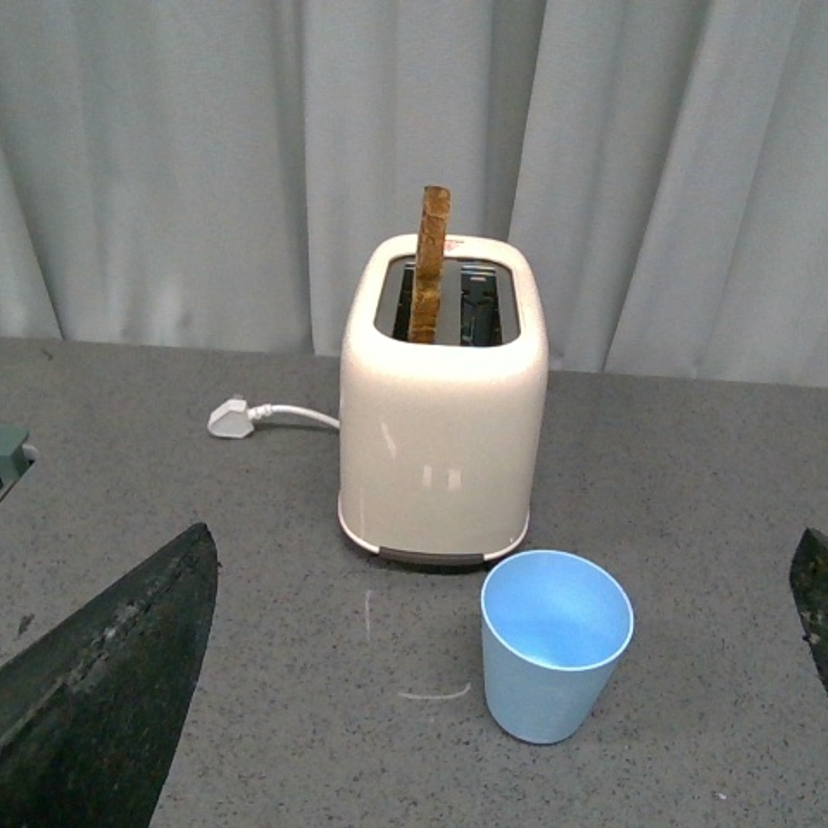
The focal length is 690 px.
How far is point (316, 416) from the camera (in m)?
0.60
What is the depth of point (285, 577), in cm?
46.8
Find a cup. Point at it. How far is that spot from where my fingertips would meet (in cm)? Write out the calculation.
Where the fingertips would meet: pixel (495, 569), depth ≈ 10.2 cm
Cup: pixel (558, 613), depth ≈ 39.8 cm
Forward = object depth - fingertip depth = 39.8 - 10.2 = 29.6 cm
Right of the fingertips ≈ 6.2 cm
Down from the fingertips ≈ 8.8 cm
Total distance = sqrt(forward^2 + right^2 + down^2) = sqrt(29.6^2 + 6.2^2 + 8.8^2) = 31.5 cm
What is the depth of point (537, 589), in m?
0.39
